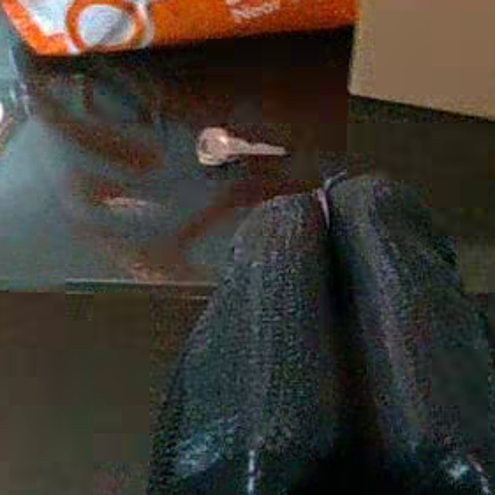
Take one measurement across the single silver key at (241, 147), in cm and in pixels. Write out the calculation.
Real size: about 5.4 cm
Opposite edges: (196, 147), (282, 147)
Apparent size = 282 - 196 = 86 px
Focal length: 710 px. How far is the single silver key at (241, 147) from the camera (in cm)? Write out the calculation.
Distance = focal length * real size / apparent size = 710 * 5.4 / 86 = 44.6 cm
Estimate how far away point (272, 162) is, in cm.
43.3
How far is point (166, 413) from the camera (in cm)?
6.6
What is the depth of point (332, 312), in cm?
7.2
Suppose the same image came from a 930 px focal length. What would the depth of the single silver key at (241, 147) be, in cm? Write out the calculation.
Distance = focal length * real size / apparent size = 930 * 5.4 / 86 = 58.4 cm
